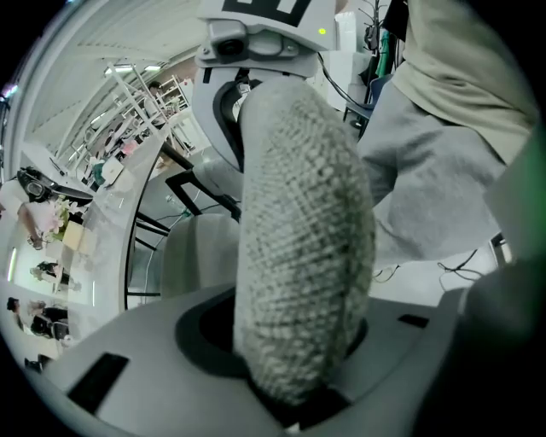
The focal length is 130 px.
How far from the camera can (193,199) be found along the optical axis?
3.811 ft
